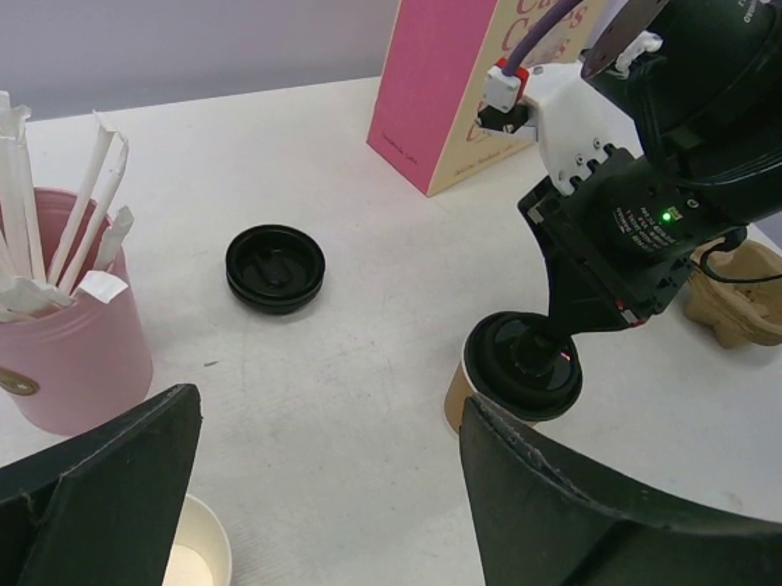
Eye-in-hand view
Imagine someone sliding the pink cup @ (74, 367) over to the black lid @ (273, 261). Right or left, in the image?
right

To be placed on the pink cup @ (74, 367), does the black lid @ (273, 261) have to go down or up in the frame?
down

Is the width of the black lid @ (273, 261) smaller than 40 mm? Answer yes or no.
no

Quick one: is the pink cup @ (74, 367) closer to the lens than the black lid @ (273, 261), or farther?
closer

